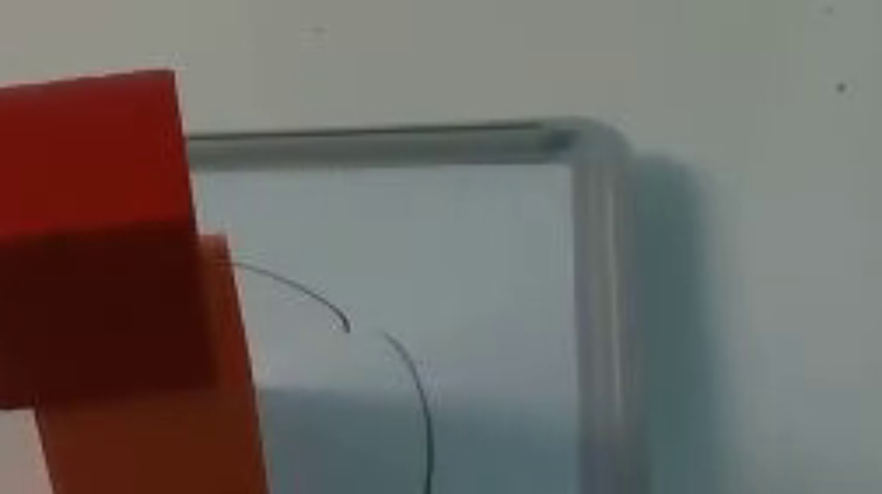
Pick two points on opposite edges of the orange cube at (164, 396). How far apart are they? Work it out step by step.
Actual size ≈ 4.7 cm
Opposite edges: (35, 420), (249, 381)
Size in pixels = √((249 - 35)² + (420 - 381)²) = 218 px
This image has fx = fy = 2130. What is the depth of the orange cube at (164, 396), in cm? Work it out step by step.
Depth = focal length · actual size / size in pixels = 2130 · 4.7 / 218 = 45.9 cm
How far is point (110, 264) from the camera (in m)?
0.430
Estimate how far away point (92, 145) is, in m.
0.439
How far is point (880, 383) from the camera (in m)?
0.522
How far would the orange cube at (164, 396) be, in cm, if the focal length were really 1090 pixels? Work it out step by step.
Depth = focal length · actual size / size in pixels = 1090 · 4.7 / 218 = 23.5 cm
